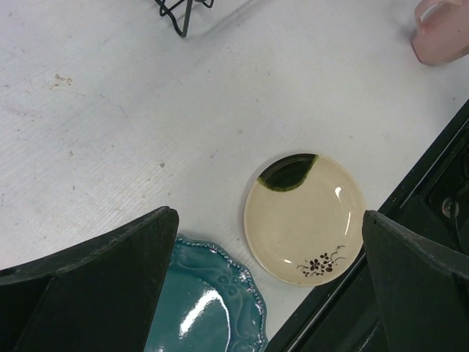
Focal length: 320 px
**Question:** What distance along the pointing axis separates the jaws from the teal scalloped plate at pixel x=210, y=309?
**Answer:** 0.9 inches.

**Question:** Work out how far the gripper fingertips are from the cup.
A) 31.8 inches B) 14.6 inches C) 69.5 inches D) 151.6 inches
**Answer:** B)

**Question:** Looking down from my wrist, is the teal scalloped plate off to my left?
A) No B) Yes
**Answer:** B)

